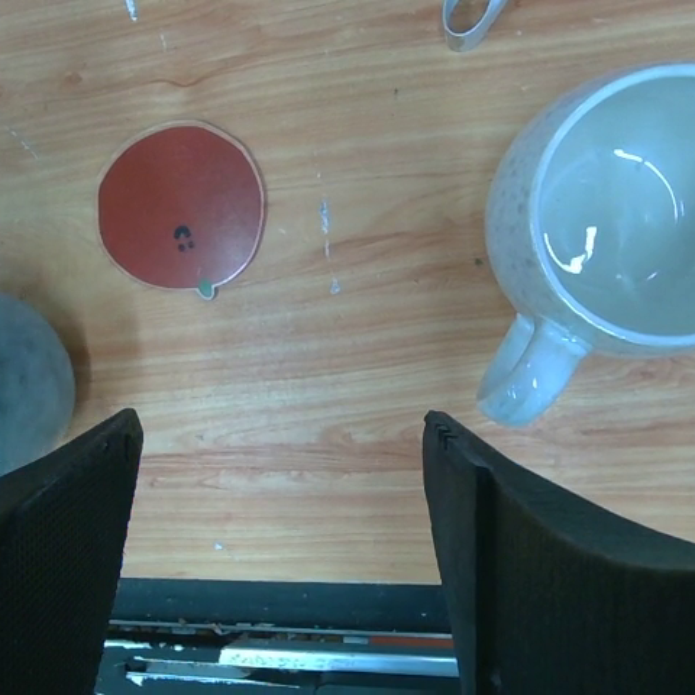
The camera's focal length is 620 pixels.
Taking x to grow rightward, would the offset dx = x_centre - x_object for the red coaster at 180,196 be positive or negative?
positive
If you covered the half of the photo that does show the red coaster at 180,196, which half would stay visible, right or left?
right
